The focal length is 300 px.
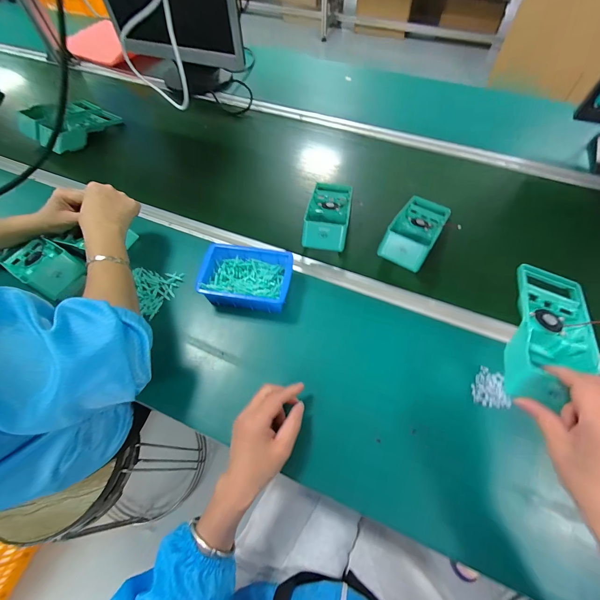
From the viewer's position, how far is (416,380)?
493 millimetres

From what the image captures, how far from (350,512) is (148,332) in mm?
419

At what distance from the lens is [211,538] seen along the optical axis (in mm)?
340

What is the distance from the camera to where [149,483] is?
95.1 centimetres

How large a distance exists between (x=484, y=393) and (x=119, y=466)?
2.308ft

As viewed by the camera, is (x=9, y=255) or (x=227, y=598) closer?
(x=227, y=598)

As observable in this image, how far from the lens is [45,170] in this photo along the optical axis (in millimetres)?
614

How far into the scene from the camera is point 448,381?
47.6 cm

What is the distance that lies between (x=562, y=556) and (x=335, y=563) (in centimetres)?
29.2

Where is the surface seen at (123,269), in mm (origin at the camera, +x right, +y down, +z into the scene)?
(-243, -41, 410)

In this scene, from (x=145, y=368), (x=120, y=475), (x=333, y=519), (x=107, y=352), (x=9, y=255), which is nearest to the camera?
(x=107, y=352)

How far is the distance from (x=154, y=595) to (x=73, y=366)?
0.839 feet

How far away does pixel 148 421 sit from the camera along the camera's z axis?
1077 mm

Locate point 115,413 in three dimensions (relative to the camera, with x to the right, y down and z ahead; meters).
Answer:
(-0.324, 0.199, 0.522)

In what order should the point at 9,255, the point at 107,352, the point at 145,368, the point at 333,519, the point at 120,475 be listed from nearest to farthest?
the point at 107,352, the point at 145,368, the point at 333,519, the point at 9,255, the point at 120,475

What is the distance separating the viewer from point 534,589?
0.33 m

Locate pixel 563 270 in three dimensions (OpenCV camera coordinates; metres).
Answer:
(0.606, -0.068, 0.686)

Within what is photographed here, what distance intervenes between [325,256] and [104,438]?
1.673 ft

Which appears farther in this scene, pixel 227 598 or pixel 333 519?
pixel 333 519

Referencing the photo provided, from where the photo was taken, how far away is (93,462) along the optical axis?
52.4 cm

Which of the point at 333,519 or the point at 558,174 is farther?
the point at 558,174

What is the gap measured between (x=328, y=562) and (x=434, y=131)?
1.17 m

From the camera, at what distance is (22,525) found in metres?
0.54
